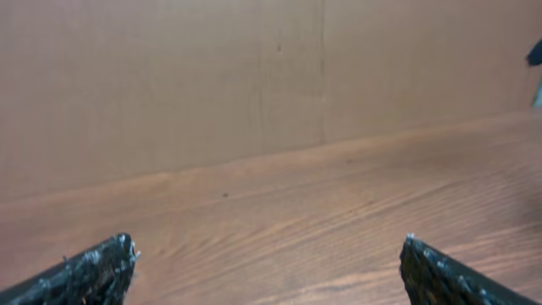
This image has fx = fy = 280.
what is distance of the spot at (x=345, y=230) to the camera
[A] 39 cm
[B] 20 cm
A
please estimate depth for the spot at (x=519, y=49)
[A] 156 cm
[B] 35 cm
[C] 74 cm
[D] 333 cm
C
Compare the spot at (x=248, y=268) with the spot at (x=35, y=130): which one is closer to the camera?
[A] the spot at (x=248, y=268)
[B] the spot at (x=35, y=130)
A
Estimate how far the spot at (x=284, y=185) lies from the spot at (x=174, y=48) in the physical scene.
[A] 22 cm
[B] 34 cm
B
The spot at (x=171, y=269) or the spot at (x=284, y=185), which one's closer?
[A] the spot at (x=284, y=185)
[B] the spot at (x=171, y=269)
B
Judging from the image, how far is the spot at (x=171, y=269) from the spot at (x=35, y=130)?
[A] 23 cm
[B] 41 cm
B
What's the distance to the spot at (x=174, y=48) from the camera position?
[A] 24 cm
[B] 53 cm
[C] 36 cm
B
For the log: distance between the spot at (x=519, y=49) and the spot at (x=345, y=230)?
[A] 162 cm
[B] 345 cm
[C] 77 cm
C
